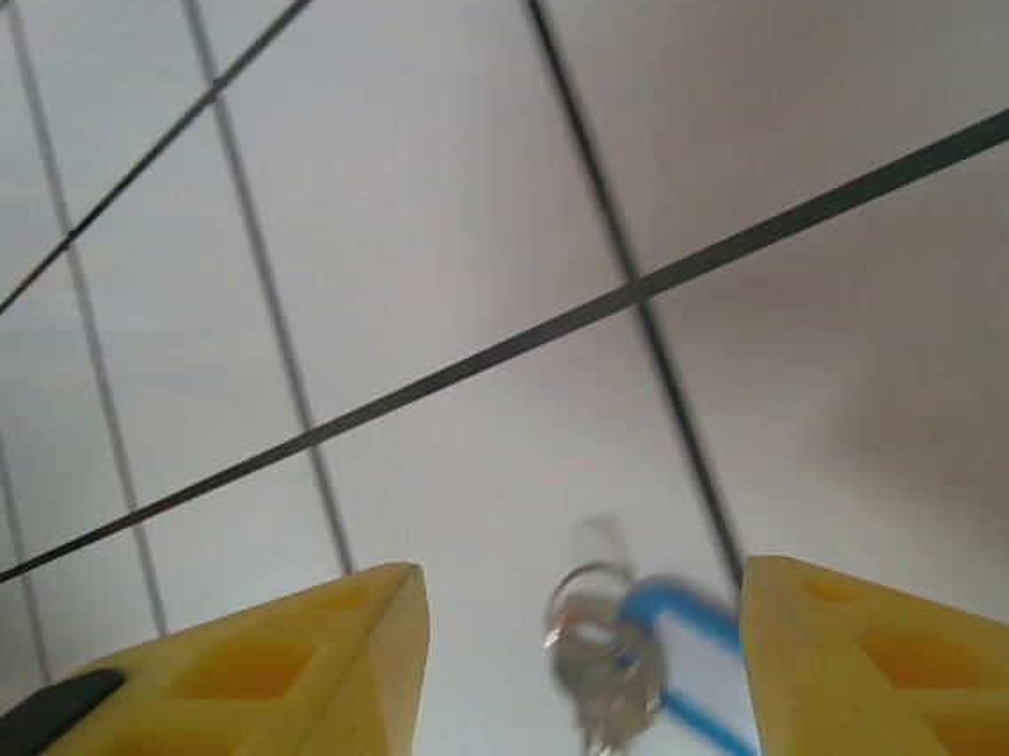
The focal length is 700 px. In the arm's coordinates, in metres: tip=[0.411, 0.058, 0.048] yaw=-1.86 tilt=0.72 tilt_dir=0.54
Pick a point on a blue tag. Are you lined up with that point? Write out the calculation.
Blue tag: at (668, 598)
Going straight down, the gripper lands at: (694, 529)
Gap right in the image ≈ -0.006 m
Gap up in the image ≈ -0.014 m
Image right, in the arm's axes = (cos(yaw), sin(yaw)) = (cos(-1.86), sin(-1.86)) = (-0.285, -0.958)
Image up, in the arm's axes = (-sin(yaw), cos(yaw)) = (0.958, -0.285)
Move = gap right × image right + gap up × image up = -0.006 × (-0.285, -0.958) + (-0.014) × (0.958, -0.285) = (-0.012, 0.010) m
New position = tip + move = (0.411, 0.058) + (-0.012, 0.010) = (0.399, 0.068) m
Length of the move = √((-0.012)² + 0.010²) = 0.016 m
Lined up (within 0.02 m)? 0.016 < 0.02, so yes
